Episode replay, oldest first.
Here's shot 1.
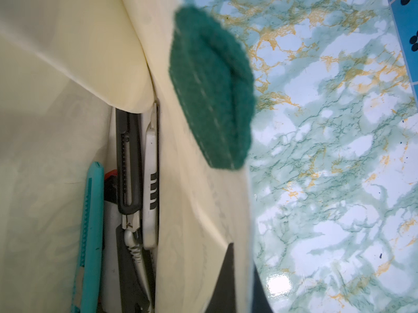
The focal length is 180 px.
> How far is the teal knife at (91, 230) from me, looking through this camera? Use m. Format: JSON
{"result_m": 0.200}
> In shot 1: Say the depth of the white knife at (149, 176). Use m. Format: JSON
{"result_m": 0.195}
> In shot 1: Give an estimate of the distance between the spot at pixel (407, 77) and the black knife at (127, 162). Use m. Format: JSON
{"result_m": 0.416}
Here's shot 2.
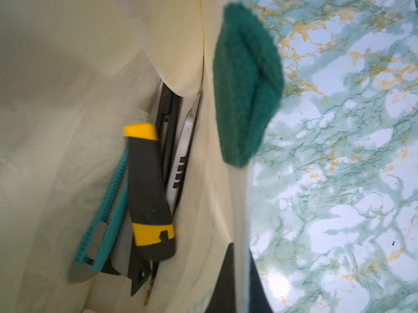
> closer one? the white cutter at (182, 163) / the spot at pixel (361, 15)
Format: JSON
{"result": "white cutter at (182, 163)"}
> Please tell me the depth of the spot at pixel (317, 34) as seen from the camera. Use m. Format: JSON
{"result_m": 0.256}
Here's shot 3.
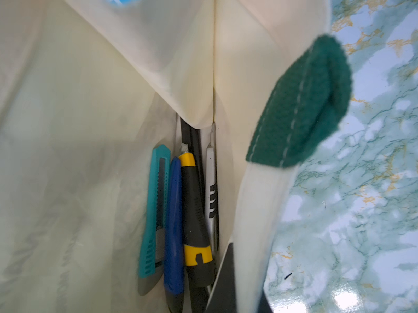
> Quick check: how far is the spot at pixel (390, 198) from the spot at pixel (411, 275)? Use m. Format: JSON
{"result_m": 0.085}
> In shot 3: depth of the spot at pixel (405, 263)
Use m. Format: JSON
{"result_m": 0.179}
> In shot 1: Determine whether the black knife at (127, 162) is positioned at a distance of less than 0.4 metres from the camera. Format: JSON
{"result": true}
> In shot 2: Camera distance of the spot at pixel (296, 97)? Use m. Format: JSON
{"result_m": 0.251}
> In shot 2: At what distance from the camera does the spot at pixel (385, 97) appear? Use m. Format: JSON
{"result_m": 0.243}
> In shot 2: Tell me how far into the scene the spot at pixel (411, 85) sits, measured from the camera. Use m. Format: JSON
{"result_m": 0.241}
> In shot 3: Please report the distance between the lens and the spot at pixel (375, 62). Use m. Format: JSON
{"result_m": 0.202}
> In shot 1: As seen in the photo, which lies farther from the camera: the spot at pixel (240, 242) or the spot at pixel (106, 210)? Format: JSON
{"result": "spot at pixel (106, 210)"}
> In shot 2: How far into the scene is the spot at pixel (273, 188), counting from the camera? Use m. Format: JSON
{"result_m": 0.244}
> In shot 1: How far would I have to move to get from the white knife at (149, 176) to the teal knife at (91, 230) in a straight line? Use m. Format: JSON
{"result_m": 0.078}
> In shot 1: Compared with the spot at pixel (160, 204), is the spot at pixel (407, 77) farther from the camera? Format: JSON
{"result": true}
